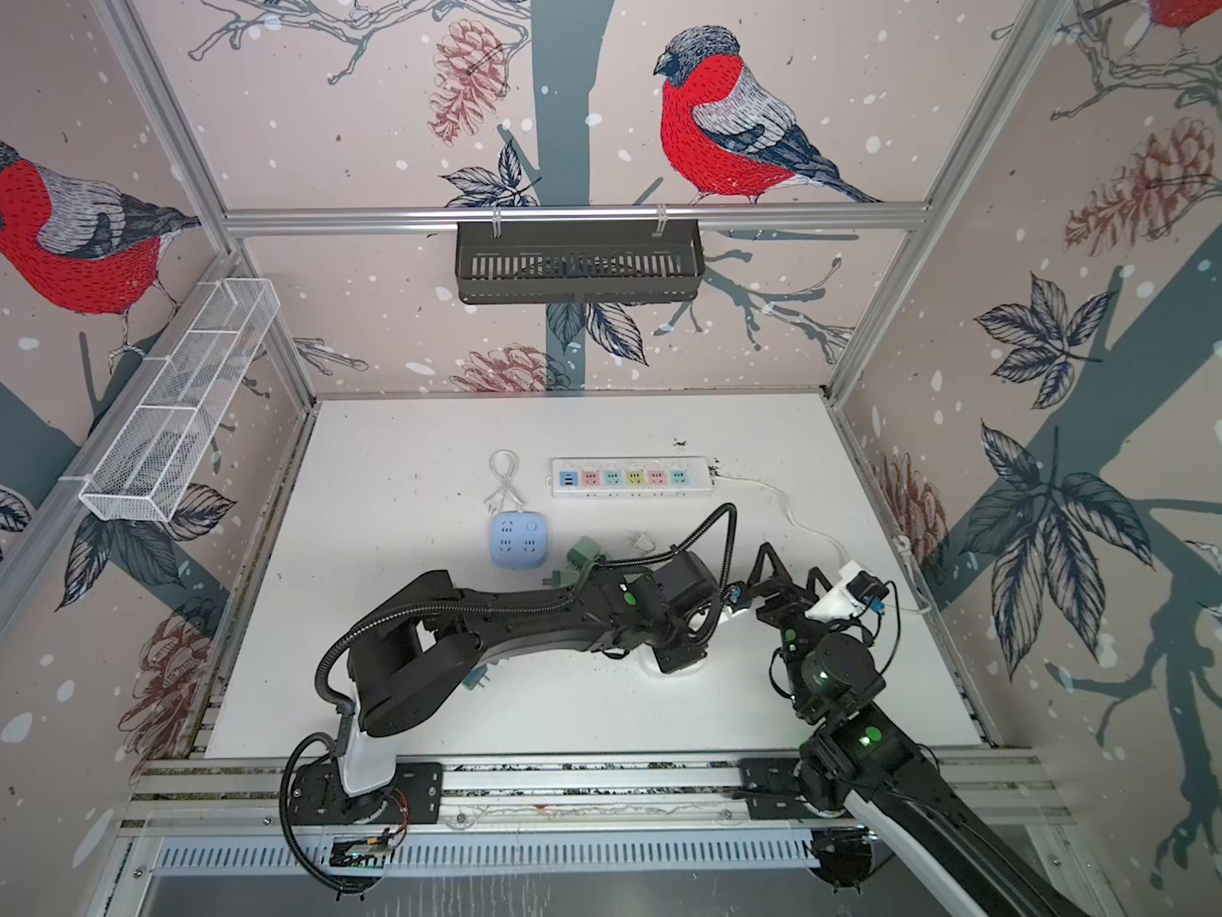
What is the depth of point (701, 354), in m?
1.206
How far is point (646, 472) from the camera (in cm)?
106.3
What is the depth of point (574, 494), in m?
1.044
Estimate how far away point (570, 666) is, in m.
0.863
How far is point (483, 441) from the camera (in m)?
1.148
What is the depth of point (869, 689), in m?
0.565
